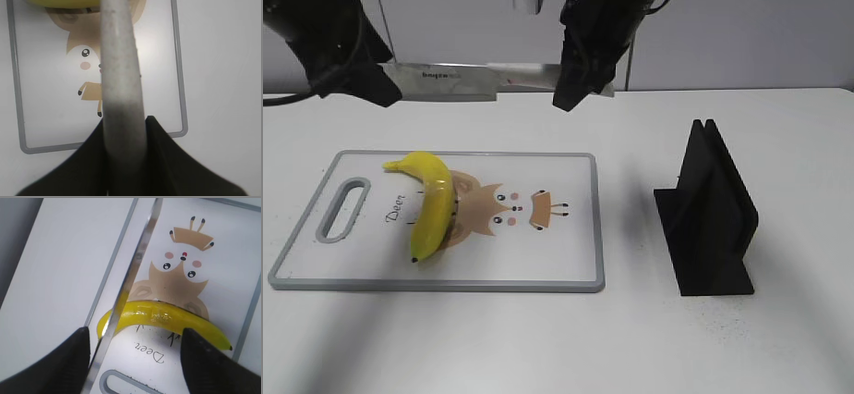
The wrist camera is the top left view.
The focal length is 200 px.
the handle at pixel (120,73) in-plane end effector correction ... 0.004 metres left and 0.045 metres up
